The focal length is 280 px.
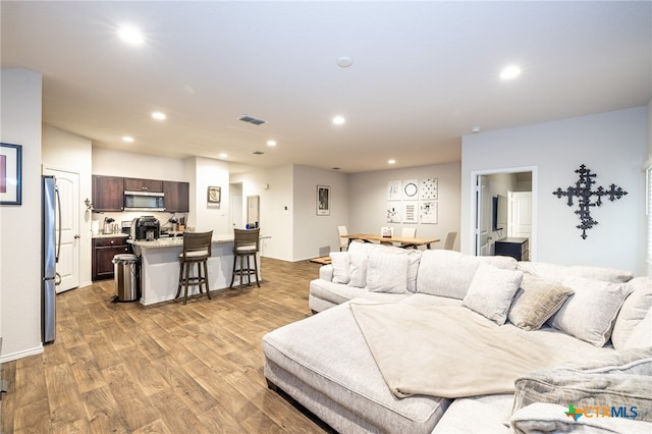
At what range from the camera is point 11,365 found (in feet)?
8.11

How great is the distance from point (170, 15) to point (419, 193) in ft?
23.7

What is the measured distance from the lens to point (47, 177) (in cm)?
282

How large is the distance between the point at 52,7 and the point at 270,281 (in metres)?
4.56

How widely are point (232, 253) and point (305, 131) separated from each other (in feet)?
8.08

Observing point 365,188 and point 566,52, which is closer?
point 566,52

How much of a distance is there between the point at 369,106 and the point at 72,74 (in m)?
3.10

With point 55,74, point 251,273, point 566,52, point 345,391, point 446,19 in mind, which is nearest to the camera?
point 345,391

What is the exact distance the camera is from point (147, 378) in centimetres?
230

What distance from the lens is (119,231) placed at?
594cm

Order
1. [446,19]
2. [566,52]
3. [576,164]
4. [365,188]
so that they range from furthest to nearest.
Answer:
[365,188]
[576,164]
[566,52]
[446,19]

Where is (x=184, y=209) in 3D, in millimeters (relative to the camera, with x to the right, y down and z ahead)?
(-3435, -186, 6797)

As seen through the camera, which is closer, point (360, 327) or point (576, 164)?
point (360, 327)

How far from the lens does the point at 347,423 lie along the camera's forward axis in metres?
1.59

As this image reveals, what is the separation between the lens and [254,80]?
2812 mm

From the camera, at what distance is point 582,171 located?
3838 mm

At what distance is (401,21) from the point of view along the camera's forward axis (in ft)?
6.33

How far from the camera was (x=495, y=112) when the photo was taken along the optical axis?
3.65 m

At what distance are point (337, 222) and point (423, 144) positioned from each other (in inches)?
172

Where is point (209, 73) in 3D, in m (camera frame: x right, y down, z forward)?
(-1.12, -1.37, 2.68)

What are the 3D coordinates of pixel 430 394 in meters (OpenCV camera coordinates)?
(0.51, 0.88, 1.38)

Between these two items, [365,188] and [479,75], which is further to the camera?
[365,188]

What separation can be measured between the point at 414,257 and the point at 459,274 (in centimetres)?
57
